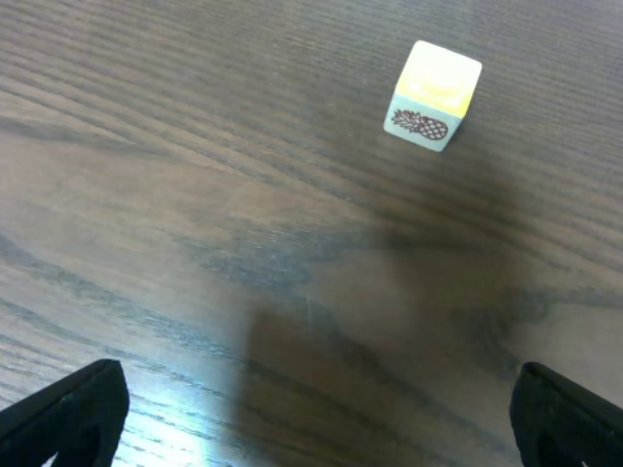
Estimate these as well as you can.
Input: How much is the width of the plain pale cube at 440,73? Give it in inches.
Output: 1.2
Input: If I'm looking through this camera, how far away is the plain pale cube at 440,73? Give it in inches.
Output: 6.7
